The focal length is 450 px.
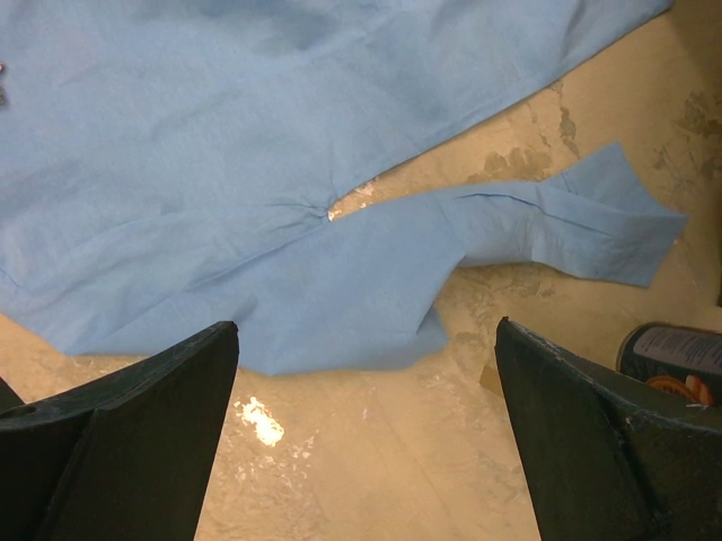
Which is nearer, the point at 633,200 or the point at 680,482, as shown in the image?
the point at 680,482

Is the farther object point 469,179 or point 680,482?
point 469,179

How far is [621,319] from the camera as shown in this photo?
1.231 ft

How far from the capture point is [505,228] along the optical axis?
307 mm

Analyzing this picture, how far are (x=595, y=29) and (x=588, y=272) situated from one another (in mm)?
197

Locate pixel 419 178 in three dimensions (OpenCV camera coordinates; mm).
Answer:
(37, -75, 338)

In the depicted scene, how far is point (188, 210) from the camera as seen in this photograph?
304 mm

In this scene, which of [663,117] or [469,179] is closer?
[469,179]

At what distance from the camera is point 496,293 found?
0.353 m

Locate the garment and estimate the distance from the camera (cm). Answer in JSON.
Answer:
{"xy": [225, 148], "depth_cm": 30.7}

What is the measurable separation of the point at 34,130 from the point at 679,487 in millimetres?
367

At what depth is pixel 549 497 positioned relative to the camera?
0.106 meters

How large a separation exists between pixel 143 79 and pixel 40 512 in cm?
30.5

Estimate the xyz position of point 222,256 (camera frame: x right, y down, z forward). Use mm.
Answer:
(-102, -15, 308)

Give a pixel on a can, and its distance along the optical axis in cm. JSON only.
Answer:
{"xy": [672, 362], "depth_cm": 32.2}

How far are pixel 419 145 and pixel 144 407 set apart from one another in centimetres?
28.7

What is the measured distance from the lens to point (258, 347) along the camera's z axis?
0.306 metres

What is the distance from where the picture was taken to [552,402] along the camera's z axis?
0.103 meters

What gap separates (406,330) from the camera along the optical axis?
0.277 m
